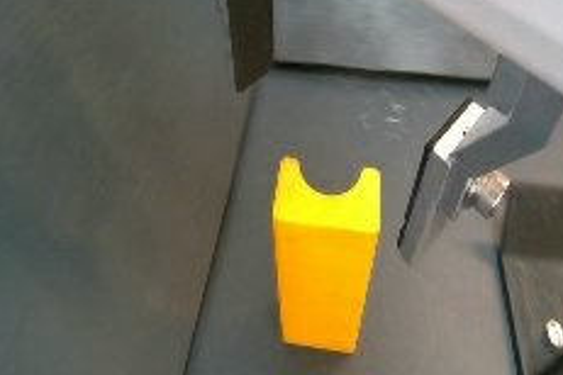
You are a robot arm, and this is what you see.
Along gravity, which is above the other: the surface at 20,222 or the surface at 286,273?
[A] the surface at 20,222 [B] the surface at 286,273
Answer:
[A] the surface at 20,222
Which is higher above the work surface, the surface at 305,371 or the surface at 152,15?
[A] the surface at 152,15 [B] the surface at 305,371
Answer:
[A] the surface at 152,15
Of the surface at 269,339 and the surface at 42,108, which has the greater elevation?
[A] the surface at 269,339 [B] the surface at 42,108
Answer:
[B] the surface at 42,108
